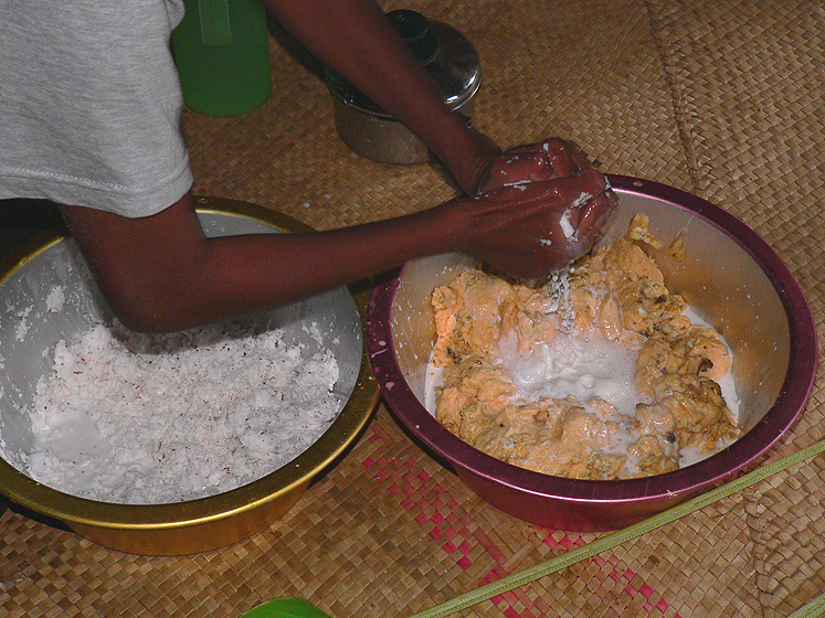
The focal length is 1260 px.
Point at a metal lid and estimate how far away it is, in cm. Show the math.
Location: (431, 55)
Edge pixels: (328, 86), (475, 50)
Apparent size = sqrt((475 - 328)**2 + (86 - 50)**2) = 151 px
Actual size ~ 15.5 cm
Distance = focal length * actual size / apparent size = 1260 * 15.5 / 151 = 129.3 cm
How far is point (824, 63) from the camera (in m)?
1.465
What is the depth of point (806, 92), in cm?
143.1
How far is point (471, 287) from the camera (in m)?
1.187
